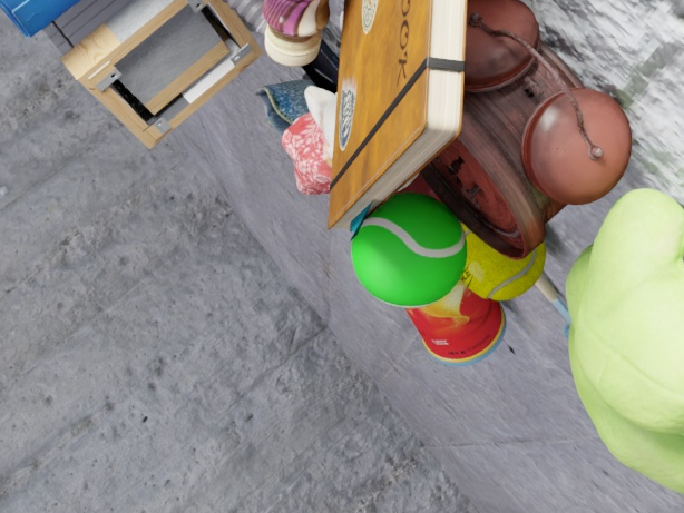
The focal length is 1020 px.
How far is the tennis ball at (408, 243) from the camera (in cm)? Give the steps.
Opposite edges: (350, 248), (466, 248)
True span ~ 6.5 cm
Span in the image = 466 - 350 = 116 px
Depth = focal length * true span / span in the image = 1020 * 6.5 / 116 = 57.2 cm
